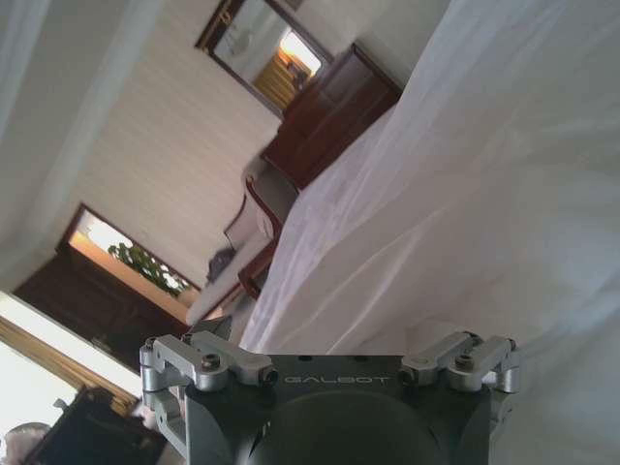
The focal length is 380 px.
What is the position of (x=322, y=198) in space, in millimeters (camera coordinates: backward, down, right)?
(-1321, -128, 56)

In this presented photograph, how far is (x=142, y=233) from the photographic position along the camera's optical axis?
441.4cm

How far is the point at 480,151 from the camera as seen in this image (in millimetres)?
395

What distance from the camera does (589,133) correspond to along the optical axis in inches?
11.50

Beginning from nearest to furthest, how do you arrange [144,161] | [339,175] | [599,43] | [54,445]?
1. [599,43]
2. [339,175]
3. [54,445]
4. [144,161]

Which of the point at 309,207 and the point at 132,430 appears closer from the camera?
the point at 309,207

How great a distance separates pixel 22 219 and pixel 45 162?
3.215 feet

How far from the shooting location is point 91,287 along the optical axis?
476.1 cm

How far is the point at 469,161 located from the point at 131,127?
3.994 metres

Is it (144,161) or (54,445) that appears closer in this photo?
(54,445)

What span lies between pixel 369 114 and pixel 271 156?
873 millimetres

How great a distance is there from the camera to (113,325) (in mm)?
4659

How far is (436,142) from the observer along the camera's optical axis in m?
0.460

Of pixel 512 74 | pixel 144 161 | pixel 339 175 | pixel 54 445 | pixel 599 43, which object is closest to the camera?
pixel 599 43

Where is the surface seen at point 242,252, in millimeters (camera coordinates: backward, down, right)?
(-3805, 174, -633)

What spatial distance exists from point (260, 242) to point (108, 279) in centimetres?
256.1

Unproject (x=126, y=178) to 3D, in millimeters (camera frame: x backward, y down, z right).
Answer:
(-4073, -607, -1935)

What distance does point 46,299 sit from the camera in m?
4.328

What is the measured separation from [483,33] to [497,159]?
31.9 cm

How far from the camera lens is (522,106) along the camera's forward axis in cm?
37.8

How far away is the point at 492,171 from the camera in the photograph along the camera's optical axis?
35.5 cm

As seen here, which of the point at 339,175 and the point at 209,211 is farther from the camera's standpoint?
the point at 209,211

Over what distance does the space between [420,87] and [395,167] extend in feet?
0.753
